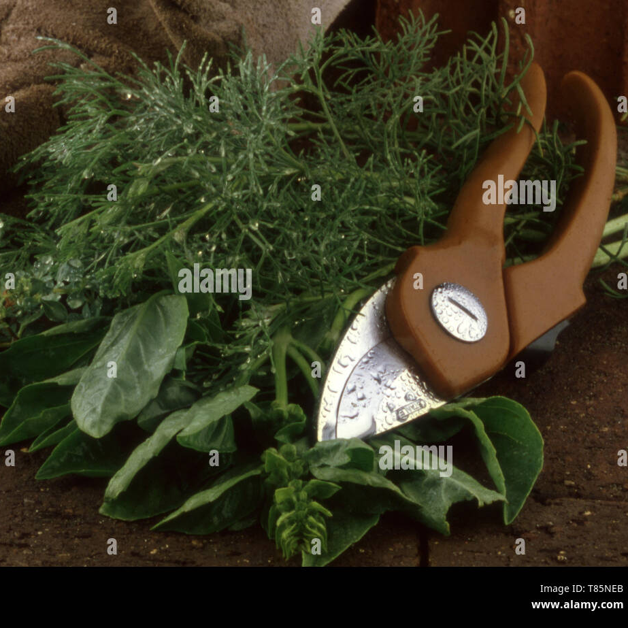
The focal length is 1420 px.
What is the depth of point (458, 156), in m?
0.679
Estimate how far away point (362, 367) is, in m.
0.585
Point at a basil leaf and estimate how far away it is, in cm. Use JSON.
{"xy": [133, 363], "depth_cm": 59.8}
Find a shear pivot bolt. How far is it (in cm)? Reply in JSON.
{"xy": [459, 311], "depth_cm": 59.4}
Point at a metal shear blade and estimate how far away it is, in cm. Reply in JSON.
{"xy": [371, 380], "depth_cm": 58.4}
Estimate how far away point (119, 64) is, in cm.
74.6
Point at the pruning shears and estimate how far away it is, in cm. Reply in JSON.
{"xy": [473, 286], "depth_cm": 60.5}
